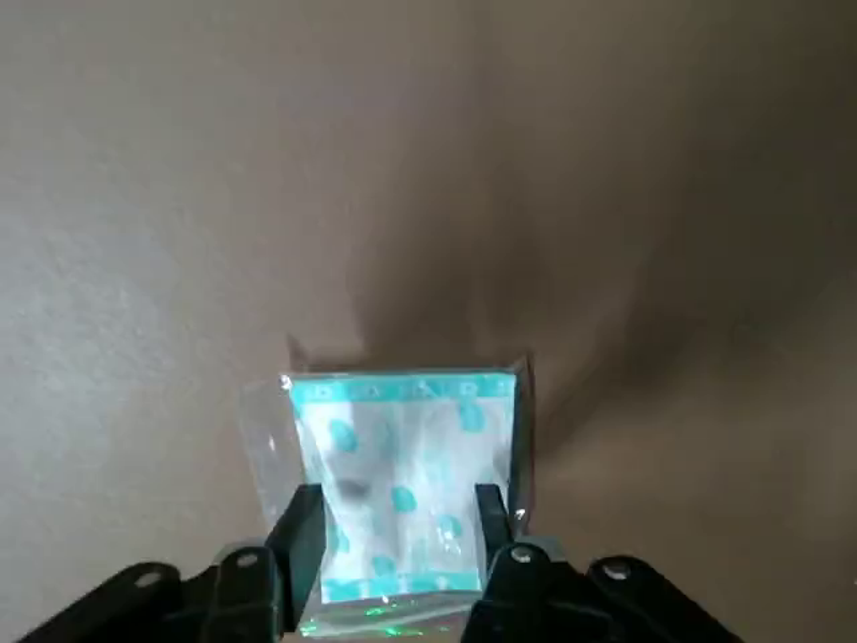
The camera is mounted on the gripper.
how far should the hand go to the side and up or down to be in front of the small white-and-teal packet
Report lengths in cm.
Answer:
Left 0.2 centimeters, up 1.6 centimeters.
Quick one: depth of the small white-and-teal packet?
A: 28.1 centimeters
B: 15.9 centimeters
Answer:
B
